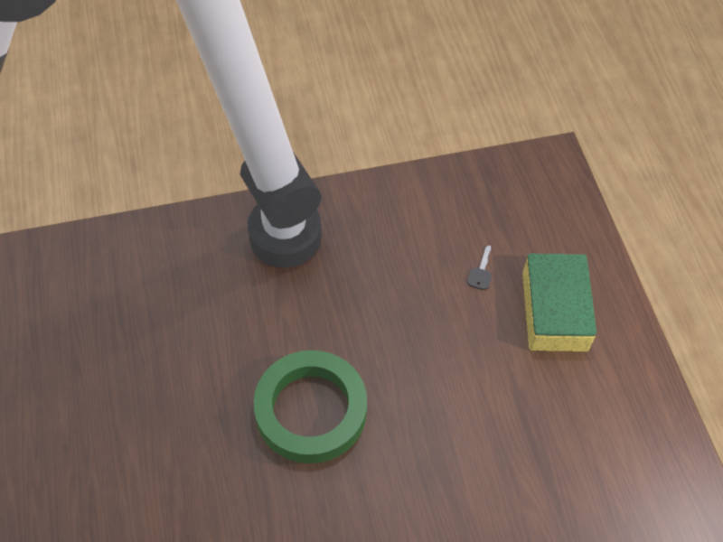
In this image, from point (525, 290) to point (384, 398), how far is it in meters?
0.196

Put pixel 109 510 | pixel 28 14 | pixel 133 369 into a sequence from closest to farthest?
pixel 28 14 < pixel 109 510 < pixel 133 369

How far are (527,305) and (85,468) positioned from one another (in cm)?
47.8

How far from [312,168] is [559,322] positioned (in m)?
1.094

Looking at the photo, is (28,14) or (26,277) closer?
(28,14)

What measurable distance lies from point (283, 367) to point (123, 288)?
0.685 ft

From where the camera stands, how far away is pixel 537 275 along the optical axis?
3.370 feet

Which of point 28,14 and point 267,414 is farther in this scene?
point 267,414

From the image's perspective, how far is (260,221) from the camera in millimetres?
1066

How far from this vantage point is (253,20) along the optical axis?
2239mm

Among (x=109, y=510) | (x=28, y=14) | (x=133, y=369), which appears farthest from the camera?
(x=133, y=369)

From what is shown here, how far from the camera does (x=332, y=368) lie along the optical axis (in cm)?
98.6

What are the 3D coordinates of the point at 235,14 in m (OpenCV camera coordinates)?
(-0.099, -0.202, 0.769)

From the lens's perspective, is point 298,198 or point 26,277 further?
point 26,277

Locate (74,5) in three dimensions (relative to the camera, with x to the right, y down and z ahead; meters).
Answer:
(-0.661, -0.611, 2.258)

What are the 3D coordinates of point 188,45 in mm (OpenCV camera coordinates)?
(-387, -505, 2195)

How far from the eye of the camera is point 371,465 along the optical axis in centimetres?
95.7

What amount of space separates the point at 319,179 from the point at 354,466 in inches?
13.88

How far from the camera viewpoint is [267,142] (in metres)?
0.906

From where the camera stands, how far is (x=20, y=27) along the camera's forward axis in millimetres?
2220

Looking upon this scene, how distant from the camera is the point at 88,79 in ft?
7.015

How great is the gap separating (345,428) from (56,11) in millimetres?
1646

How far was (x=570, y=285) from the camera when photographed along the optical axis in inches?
40.23
